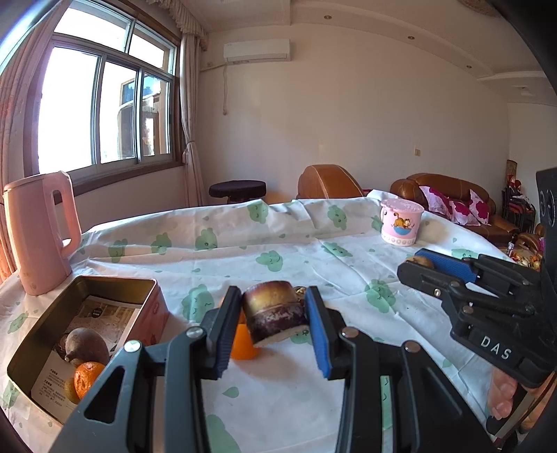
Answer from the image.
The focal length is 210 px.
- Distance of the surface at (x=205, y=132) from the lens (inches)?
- 89.2 in
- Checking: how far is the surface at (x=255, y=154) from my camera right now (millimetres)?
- 2368 mm
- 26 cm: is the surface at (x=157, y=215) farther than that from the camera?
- Yes
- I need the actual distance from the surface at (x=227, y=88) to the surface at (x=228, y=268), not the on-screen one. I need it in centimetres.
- 258.5 cm
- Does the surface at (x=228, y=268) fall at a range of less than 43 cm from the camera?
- Yes
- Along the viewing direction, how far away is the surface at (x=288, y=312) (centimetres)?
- 10.0 cm
